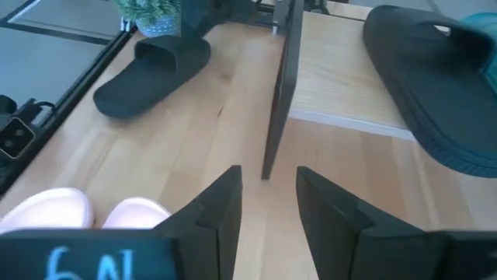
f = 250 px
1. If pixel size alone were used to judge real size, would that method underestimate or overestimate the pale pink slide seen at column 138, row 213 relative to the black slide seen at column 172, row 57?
Overestimate
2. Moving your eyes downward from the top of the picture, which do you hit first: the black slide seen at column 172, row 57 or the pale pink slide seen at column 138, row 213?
The black slide
